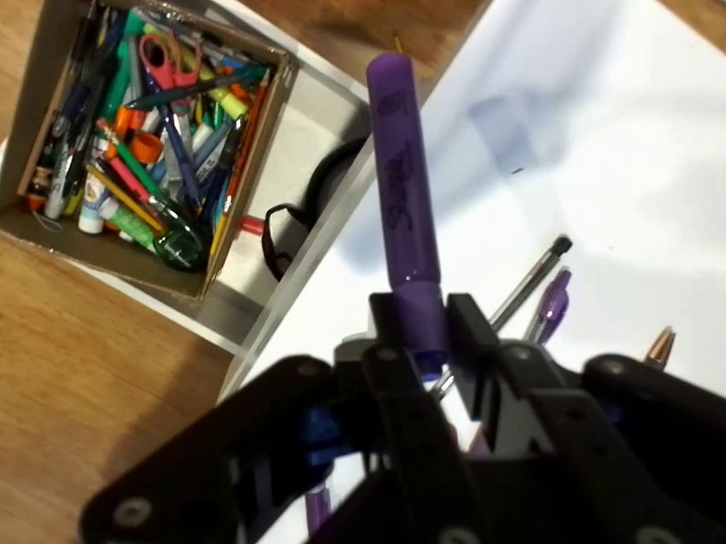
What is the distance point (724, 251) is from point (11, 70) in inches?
43.02

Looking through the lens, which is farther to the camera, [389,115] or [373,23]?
[373,23]

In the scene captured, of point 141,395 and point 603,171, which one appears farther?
point 141,395

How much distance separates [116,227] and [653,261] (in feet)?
1.489

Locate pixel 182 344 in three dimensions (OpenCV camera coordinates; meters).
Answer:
(-0.365, 0.148, 1.097)

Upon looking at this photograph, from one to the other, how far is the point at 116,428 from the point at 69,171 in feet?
2.597

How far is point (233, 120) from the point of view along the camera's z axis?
51.0 centimetres

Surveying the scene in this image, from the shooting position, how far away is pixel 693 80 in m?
0.307

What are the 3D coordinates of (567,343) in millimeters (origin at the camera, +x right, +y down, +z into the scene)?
(122, 43, 343)

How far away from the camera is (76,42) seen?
48.8 cm

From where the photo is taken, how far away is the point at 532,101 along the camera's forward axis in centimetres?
30.4

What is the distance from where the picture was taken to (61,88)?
1.603 feet

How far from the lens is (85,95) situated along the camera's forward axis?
1.591 feet

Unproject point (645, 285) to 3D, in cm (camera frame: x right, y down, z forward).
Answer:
(16.2, 0.8, 33.4)

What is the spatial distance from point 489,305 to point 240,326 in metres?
0.388

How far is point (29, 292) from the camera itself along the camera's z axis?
3.424 feet

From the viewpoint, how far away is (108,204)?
52.1 cm

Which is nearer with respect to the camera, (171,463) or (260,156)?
(171,463)

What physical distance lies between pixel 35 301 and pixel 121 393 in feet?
0.819

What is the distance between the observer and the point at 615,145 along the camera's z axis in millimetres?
313

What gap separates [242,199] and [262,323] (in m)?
0.125

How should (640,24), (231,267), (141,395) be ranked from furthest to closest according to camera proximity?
(141,395) > (231,267) > (640,24)

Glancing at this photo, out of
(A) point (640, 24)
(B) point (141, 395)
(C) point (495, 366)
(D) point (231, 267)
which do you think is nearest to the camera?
(C) point (495, 366)
